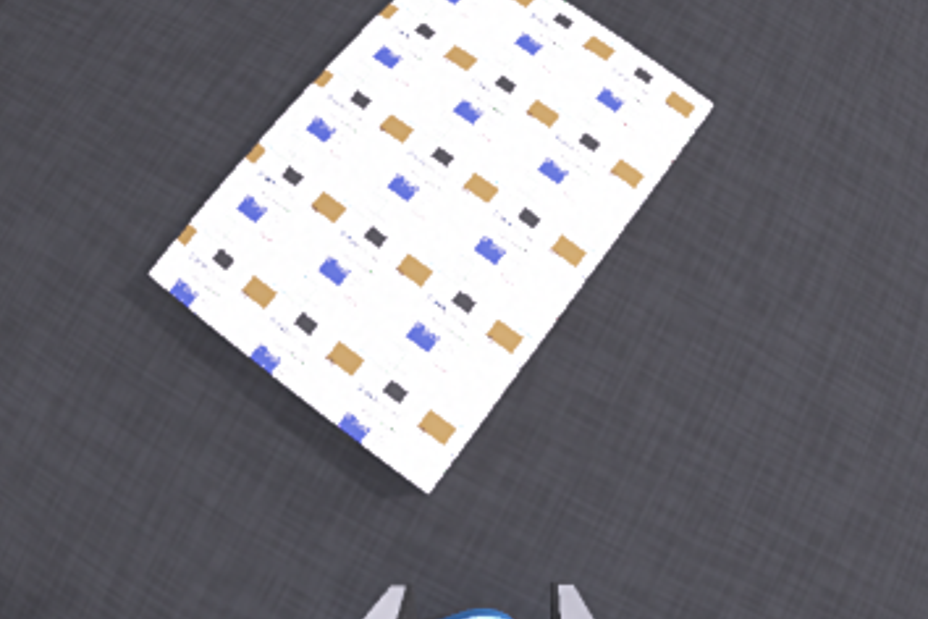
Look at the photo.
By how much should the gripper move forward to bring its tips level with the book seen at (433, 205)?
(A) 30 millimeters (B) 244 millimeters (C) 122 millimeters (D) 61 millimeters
B
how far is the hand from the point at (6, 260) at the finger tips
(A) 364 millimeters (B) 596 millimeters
A
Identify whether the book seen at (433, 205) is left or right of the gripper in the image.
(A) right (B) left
B
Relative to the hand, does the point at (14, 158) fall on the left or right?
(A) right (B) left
B
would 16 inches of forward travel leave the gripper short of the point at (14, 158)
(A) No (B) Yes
A
